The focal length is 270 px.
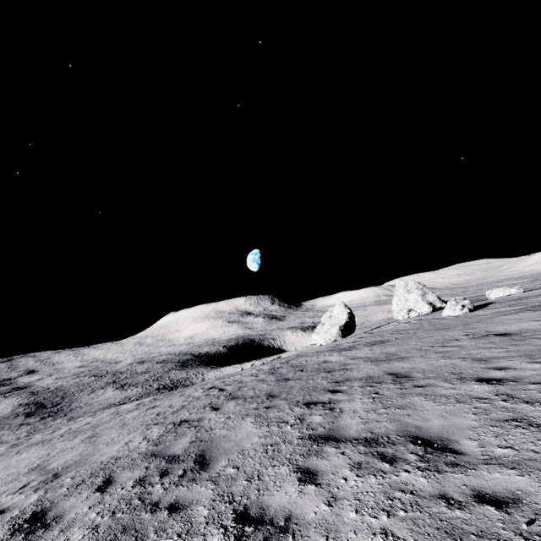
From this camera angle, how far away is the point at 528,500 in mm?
2746

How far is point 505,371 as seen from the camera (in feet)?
21.1

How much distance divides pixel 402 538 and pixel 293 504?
1.38m

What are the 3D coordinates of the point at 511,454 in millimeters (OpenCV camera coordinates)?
(3102, 2363, 3477)

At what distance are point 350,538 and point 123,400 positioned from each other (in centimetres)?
7099

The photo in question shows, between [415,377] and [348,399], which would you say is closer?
[348,399]

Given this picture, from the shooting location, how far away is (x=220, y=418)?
7.90 meters

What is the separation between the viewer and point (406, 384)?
7141 mm

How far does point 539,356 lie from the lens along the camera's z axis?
6.95 m

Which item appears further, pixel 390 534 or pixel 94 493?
pixel 94 493

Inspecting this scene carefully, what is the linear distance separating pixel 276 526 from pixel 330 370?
28.0ft

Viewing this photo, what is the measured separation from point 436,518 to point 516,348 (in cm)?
778

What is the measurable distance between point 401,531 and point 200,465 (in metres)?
3.83

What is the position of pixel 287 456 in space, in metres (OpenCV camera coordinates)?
(0.31, 3.31, 4.80)

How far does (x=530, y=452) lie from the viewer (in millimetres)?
3424

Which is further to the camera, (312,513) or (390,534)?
(312,513)

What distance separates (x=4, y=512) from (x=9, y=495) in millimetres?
1188

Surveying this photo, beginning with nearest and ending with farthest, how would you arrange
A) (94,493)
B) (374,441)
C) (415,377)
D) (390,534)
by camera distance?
(390,534) < (374,441) < (94,493) < (415,377)

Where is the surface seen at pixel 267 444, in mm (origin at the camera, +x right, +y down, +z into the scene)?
(-60, 3530, 5496)

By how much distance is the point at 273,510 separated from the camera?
3.51m

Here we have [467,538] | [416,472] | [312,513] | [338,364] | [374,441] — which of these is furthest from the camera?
[338,364]

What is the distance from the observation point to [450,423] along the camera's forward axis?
459cm

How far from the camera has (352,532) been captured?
2891mm
